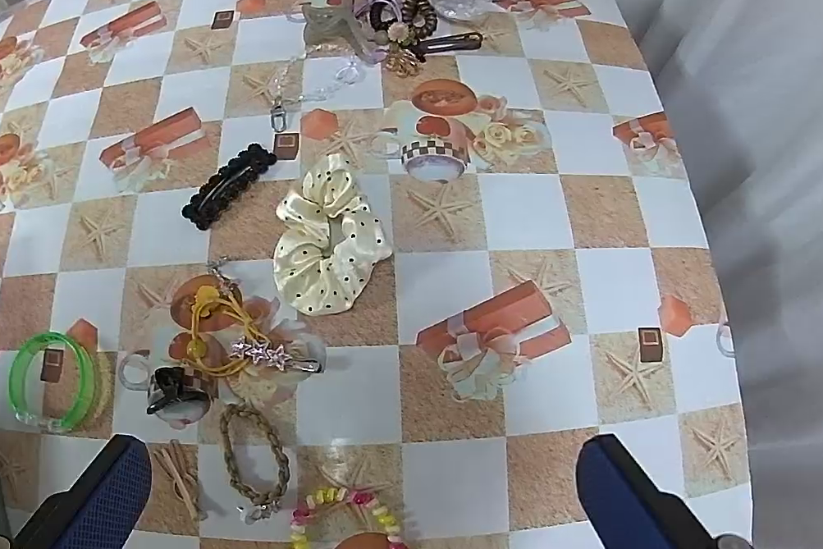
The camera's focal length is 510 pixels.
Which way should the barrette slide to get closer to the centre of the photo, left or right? right
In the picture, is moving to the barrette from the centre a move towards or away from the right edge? away from
